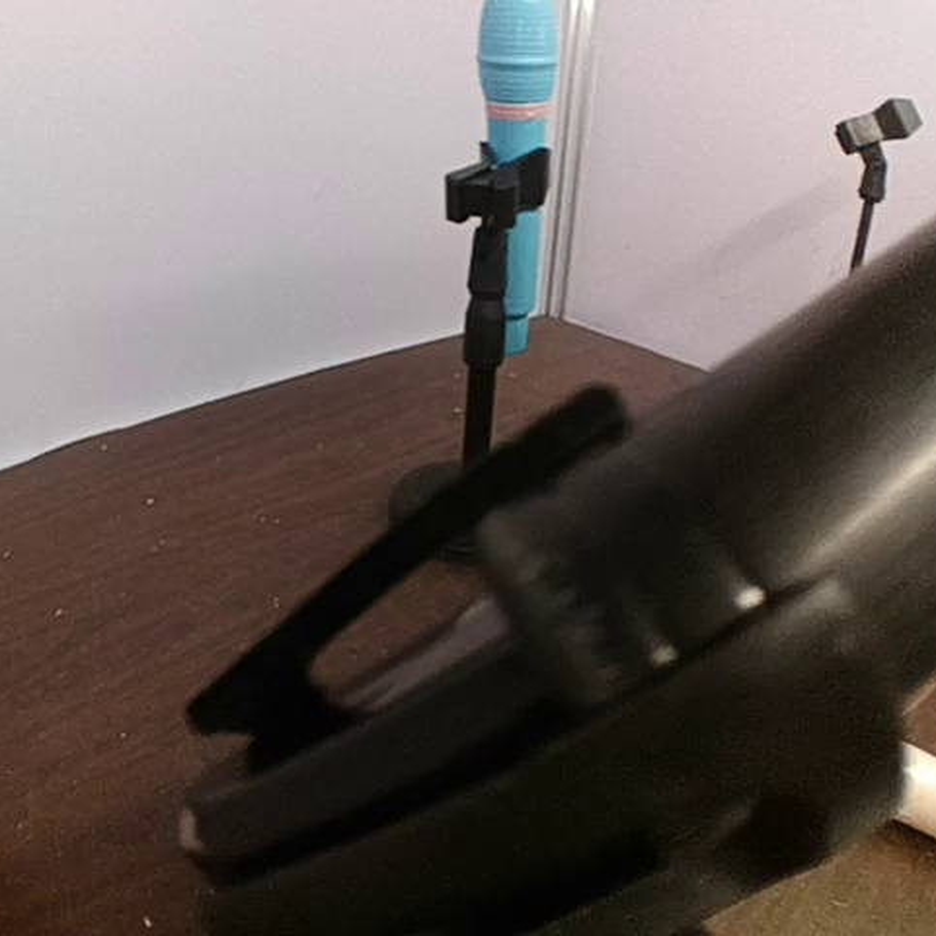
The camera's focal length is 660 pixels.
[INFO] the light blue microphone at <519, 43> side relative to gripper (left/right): Right
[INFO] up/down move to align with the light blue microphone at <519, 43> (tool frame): 178mm up
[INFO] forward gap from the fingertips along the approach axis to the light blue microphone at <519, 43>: 292mm
